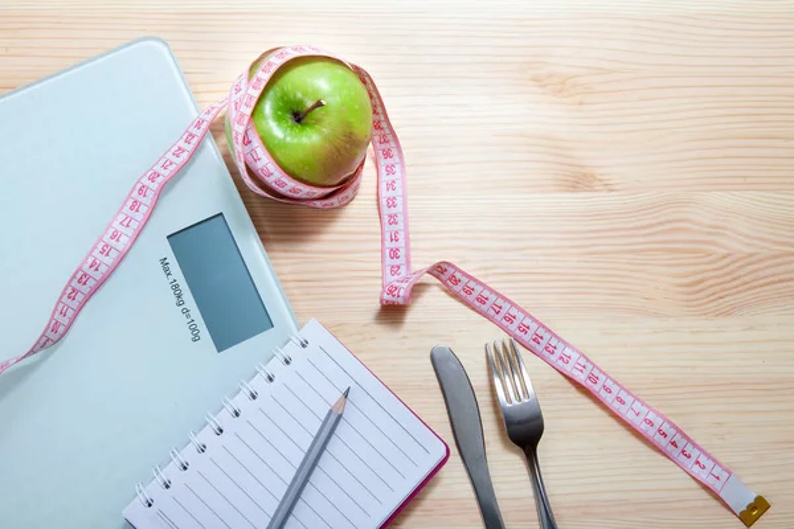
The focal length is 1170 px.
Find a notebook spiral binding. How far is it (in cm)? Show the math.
Pixel: (216, 422)
Endpoints: (139, 500), (301, 336)
Size in the image = sqrt((301 - 139)^2 + (500 - 336)^2) = 231 px
Physical size ≈ 12.0 cm
Depth = focal length * physical size / size in the image = 1170 * 12.0 / 231 = 60.8 cm
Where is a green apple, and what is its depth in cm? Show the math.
Pixel: (314, 119)
Endpoints: (291, 60), (338, 184)
Size in the image = sqrt((338 - 291)^2 + (184 - 60)^2) = 133 px
Physical size ≈ 6.8 cm
Depth = focal length * physical size / size in the image = 1170 * 6.8 / 133 = 59.8 cm
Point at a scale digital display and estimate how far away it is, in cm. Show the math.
Pixel: (220, 282)
Endpoints: (195, 224), (245, 339)
Size in the image = sqrt((245 - 195)^2 + (339 - 224)^2) = 125 px
Physical size ≈ 6.6 cm
Depth = focal length * physical size / size in the image = 1170 * 6.6 / 125 = 61.8 cm
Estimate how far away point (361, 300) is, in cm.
64.7
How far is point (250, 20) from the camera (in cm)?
65.2
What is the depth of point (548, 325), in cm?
65.3
